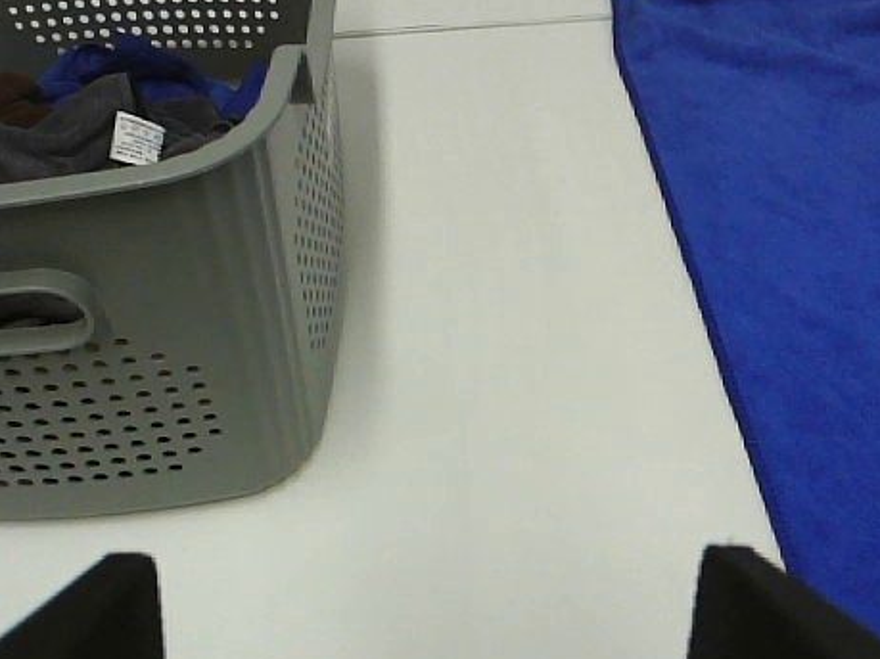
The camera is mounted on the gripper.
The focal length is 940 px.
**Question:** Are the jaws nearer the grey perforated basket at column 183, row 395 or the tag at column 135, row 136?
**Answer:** the grey perforated basket

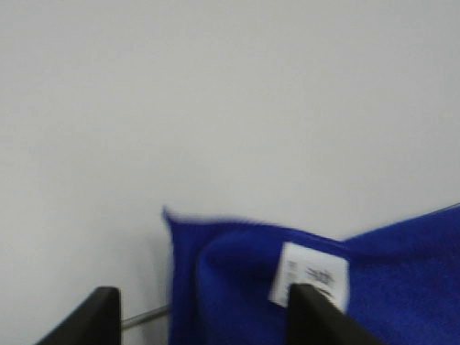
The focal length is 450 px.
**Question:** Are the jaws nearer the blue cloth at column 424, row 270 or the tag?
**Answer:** the tag

